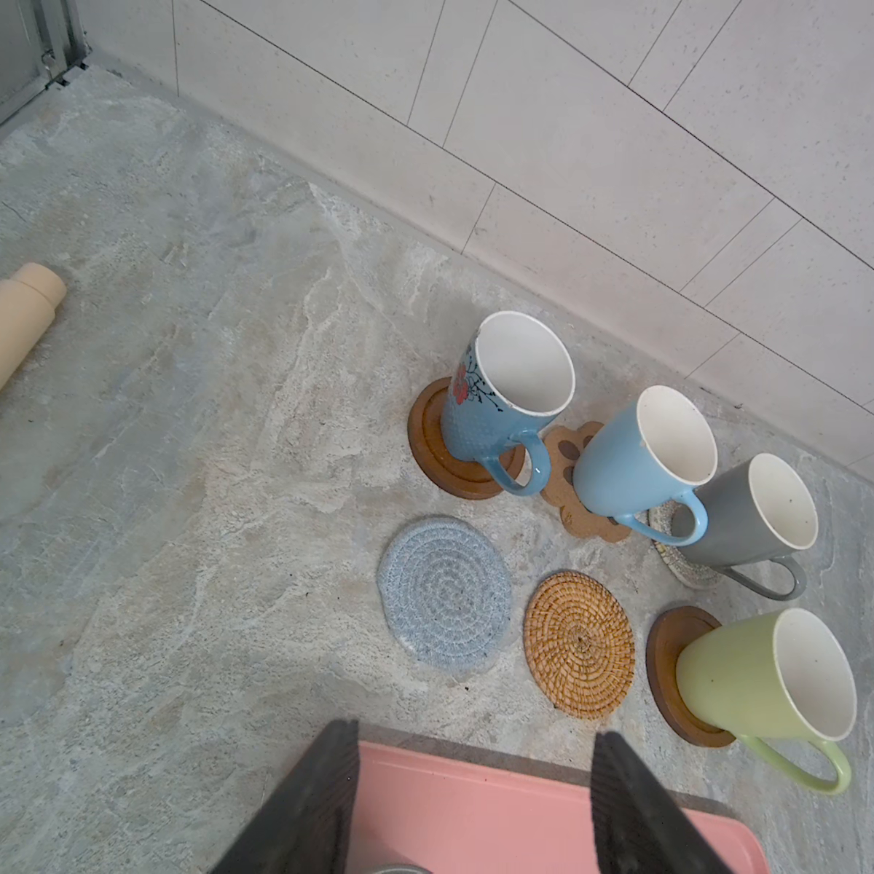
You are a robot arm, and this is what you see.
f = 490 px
fingertip distance (the golden rattan coaster @ (578,635)) = 0.333 m
claw alignment to the salmon-pink rimmed tray @ (457,817) = left by 0.009 m, down by 0.244 m
end effector approach offset of the tan paw-print coaster @ (564,441) = 0.378 m
the salmon-pink rimmed tray @ (457,817) forward offset from the jaw tips along the tool axis = 0.127 m
